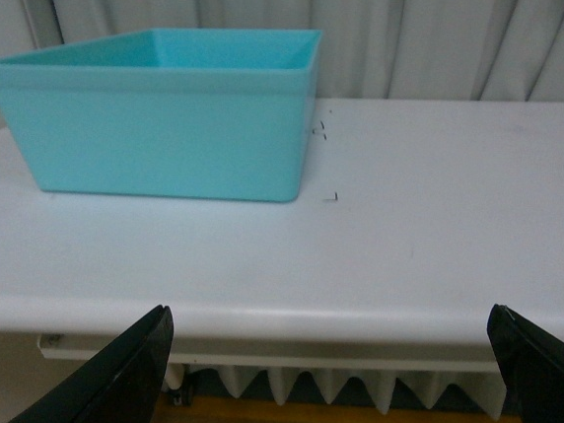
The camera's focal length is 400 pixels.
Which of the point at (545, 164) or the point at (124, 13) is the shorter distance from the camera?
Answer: the point at (545, 164)
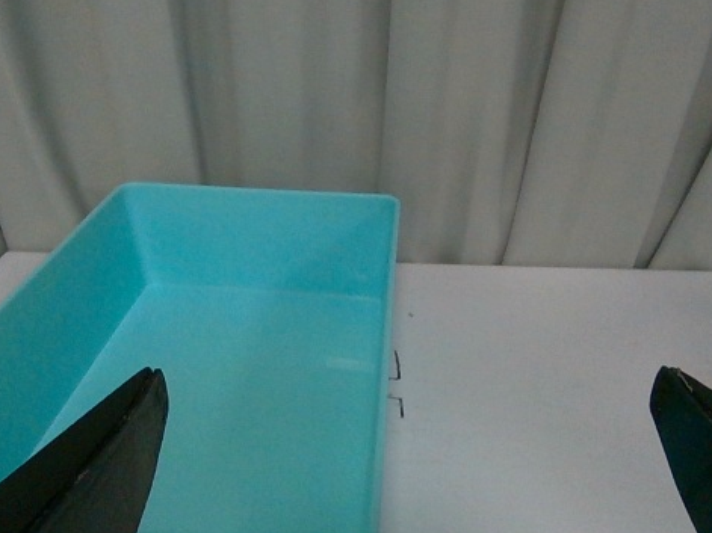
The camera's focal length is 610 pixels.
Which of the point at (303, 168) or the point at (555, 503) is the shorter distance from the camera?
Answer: the point at (555, 503)
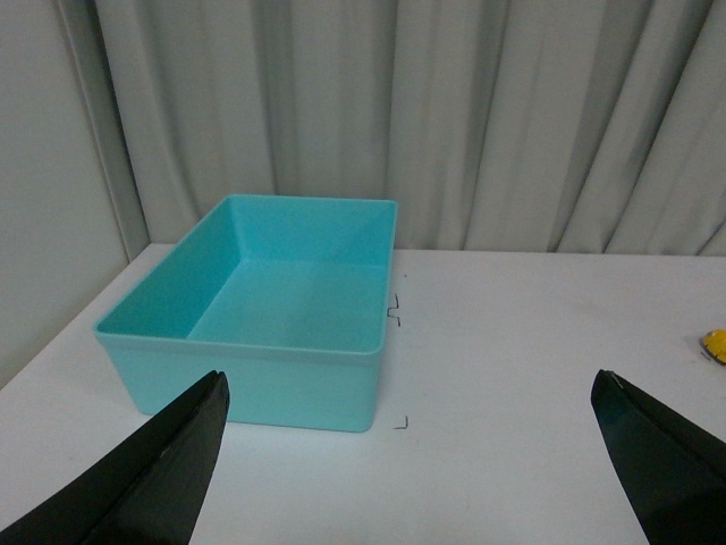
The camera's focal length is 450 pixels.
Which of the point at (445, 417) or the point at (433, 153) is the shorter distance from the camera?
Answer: the point at (445, 417)
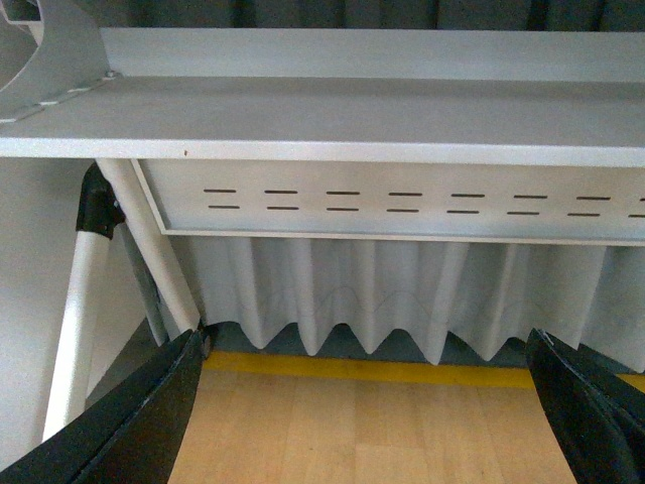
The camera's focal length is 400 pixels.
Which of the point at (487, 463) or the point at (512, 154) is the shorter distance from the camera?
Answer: the point at (512, 154)
